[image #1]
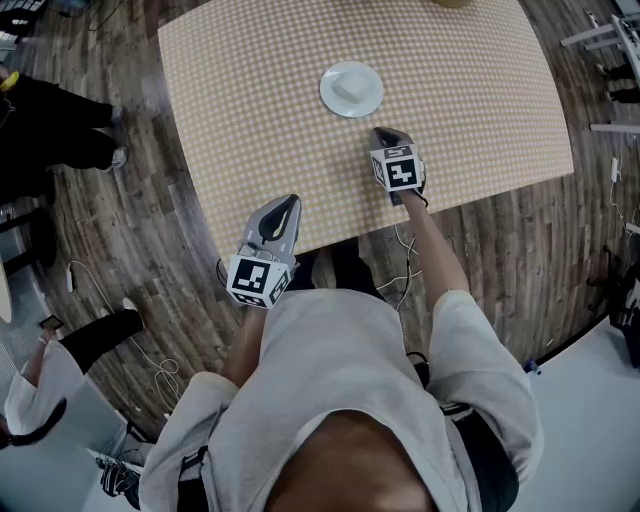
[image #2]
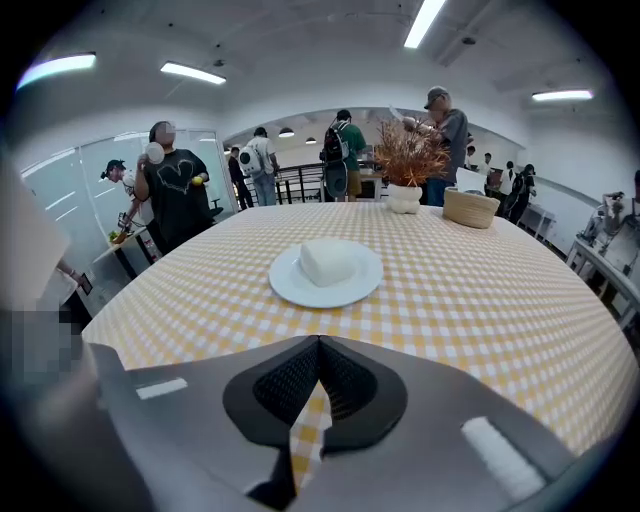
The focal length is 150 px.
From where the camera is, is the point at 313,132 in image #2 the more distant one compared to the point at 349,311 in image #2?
yes
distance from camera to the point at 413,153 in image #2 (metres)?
0.308 m
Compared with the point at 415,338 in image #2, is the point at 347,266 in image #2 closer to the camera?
no
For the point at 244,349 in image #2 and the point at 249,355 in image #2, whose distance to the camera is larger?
the point at 244,349 in image #2
